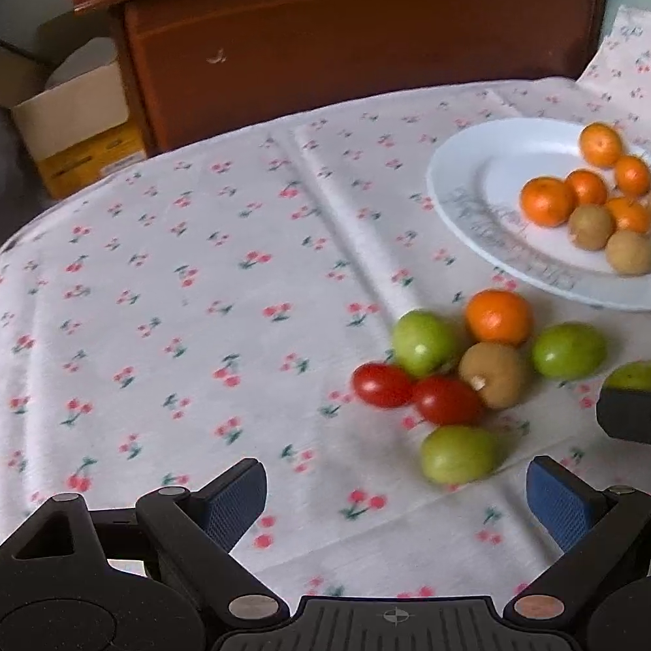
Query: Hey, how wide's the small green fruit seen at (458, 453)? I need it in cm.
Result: around 2.3 cm
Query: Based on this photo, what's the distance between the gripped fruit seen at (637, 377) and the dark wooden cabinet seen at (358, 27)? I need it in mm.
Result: around 337 mm
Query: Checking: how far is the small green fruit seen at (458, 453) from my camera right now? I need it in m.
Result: around 0.180 m
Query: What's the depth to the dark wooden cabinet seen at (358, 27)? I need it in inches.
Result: around 13.1 in
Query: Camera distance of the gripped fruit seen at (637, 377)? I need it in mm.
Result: around 175 mm
